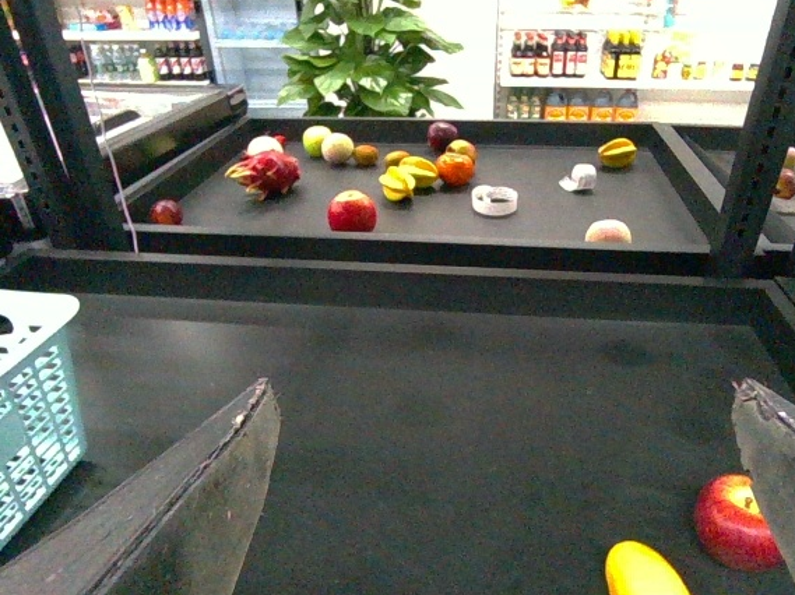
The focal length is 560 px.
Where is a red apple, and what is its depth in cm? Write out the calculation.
Position in the image: (352, 208)
Edges: (329, 210), (376, 210)
Span in pixels = 376 − 329 = 47 px
True span ≈ 9.0 cm
Distance = focal length × true span / span in pixels = 560 × 9.0 / 47 = 107.2 cm
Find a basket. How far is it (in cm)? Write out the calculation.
Position in the image: (42, 429)
Edges: (42, 294), (42, 502)
Span in pixels = 502 − 294 = 208 px
True span ≈ 20.9 cm
Distance = focal length × true span / span in pixels = 560 × 20.9 / 208 = 56.3 cm
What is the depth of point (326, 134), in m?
1.49
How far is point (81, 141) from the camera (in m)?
0.87
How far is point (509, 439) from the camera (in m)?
0.65
